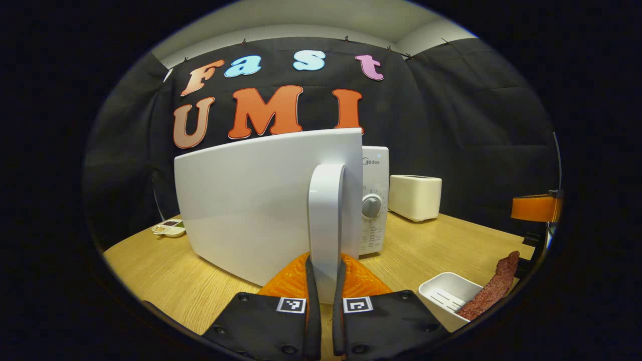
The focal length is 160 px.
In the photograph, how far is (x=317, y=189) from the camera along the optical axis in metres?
0.105

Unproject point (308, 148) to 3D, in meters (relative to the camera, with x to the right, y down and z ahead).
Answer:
(-0.010, -0.031, 0.125)

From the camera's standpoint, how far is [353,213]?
0.133 m

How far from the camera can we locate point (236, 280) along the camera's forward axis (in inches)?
8.12

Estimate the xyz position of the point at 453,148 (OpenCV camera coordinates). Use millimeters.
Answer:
(660, -193, 580)

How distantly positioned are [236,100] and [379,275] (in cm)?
96.4

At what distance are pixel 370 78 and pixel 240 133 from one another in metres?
0.840

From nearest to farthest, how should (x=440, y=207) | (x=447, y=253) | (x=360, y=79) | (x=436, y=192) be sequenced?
(x=447, y=253)
(x=436, y=192)
(x=440, y=207)
(x=360, y=79)

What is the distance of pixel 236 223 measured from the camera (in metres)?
0.152

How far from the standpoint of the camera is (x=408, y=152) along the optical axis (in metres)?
0.733

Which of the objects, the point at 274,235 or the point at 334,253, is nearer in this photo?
the point at 334,253

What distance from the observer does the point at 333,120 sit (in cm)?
74.5

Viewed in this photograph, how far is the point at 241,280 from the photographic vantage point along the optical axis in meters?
0.208

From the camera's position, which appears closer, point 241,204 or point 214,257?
point 241,204

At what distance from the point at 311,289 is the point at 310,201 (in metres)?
0.066

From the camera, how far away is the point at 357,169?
127 mm

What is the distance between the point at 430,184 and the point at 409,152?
375 mm
